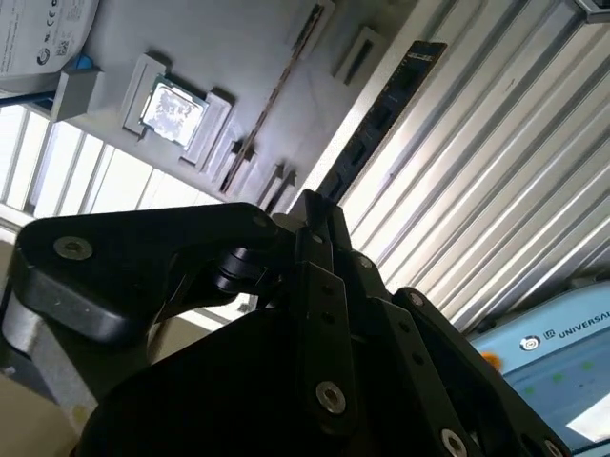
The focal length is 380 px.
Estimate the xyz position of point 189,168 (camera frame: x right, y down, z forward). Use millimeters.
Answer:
(-85, -44, 278)

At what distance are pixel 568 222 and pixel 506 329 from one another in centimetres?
10.6

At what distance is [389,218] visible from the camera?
12.28 inches

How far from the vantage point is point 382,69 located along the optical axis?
259 millimetres

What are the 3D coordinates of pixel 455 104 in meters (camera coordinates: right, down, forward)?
(0.109, -0.090, 0.271)

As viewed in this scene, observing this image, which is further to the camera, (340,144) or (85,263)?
(340,144)

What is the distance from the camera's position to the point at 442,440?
0.062 meters

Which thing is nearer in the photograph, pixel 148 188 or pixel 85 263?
pixel 85 263

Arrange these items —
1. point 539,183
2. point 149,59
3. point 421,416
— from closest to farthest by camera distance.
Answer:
point 421,416 → point 149,59 → point 539,183

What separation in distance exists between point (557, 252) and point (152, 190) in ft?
1.143

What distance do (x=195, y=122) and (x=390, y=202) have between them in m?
0.160

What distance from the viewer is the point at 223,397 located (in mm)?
64

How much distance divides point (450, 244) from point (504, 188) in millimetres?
62

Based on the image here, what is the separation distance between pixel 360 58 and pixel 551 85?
5.63 inches

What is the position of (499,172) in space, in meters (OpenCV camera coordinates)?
(0.154, -0.043, 0.295)

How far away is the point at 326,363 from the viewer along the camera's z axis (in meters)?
0.068

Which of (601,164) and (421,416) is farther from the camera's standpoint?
(601,164)

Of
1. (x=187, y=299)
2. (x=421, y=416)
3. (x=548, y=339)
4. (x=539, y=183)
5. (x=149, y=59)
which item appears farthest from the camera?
(x=548, y=339)

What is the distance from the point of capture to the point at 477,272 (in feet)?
1.106

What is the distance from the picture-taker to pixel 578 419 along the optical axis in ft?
1.252

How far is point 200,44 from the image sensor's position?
0.799ft

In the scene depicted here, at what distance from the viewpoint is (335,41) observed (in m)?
0.243

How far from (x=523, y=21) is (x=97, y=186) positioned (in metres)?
0.330
